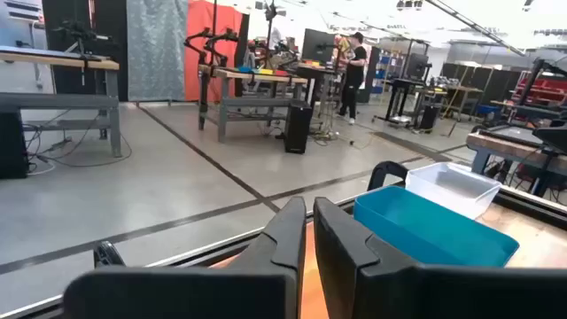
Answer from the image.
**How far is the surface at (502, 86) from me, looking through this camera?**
16.3 ft

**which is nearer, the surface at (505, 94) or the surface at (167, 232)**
the surface at (167, 232)

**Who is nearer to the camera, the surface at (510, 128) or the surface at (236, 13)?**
the surface at (510, 128)

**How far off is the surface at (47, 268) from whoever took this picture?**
4.5 ft

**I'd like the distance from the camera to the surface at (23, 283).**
4.2 ft

